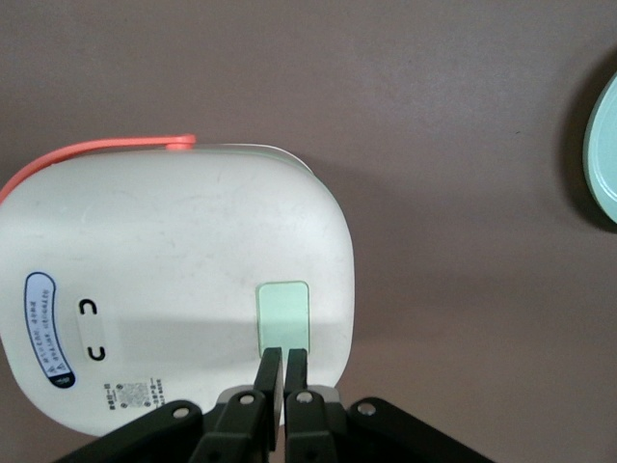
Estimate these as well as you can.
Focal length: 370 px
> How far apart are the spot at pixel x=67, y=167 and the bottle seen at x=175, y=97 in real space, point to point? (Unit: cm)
I can't tell, because I don't see any bottle.
> How far is the spot at pixel x=281, y=372 from me, looking through this camera? (Unit: cm)
14.3 centimetres
> Distance between the spot at pixel x=2, y=294 and the spot at pixel x=212, y=332 please
(Unit: cm)
10.1 centimetres
> Report the depth value at the pale green button. (Unit: cm)
18.3 centimetres
